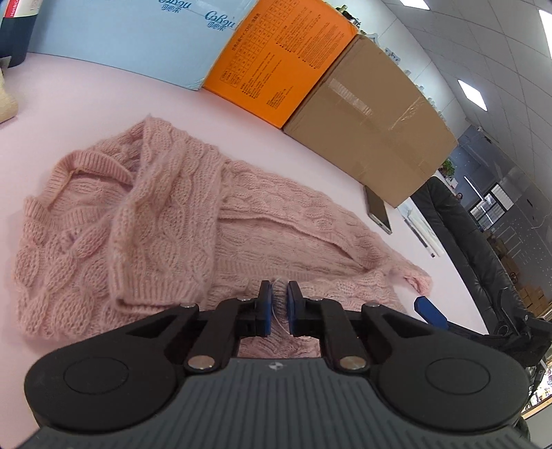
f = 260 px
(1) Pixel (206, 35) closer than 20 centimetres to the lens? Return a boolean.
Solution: False
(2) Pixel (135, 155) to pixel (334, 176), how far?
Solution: The distance is about 43.2 centimetres.
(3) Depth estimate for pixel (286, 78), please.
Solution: Maybe 46.2 centimetres.
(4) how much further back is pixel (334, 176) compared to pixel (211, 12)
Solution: About 23.7 centimetres further away.
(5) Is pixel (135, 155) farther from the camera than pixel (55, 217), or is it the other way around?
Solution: Looks like pixel (135, 155).
